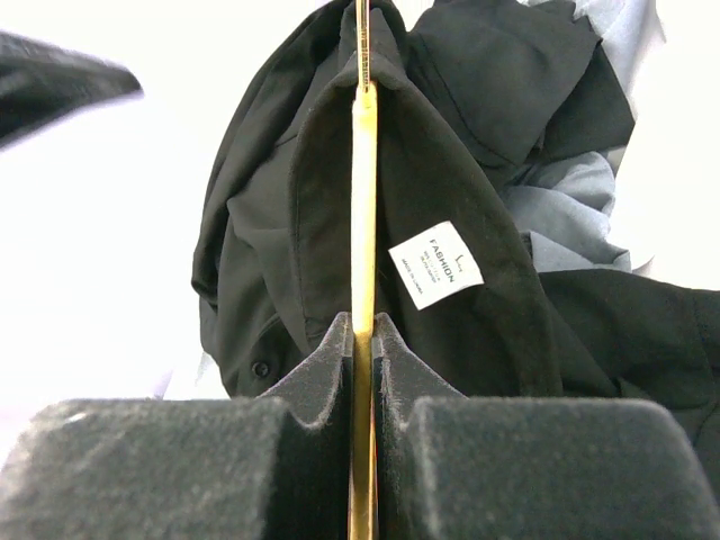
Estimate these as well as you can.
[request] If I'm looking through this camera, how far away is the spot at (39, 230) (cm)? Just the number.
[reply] 57.5
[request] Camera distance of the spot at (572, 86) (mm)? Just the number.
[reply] 270
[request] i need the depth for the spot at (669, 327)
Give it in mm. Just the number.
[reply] 204
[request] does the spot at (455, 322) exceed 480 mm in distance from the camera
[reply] no
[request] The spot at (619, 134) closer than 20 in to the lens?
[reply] yes
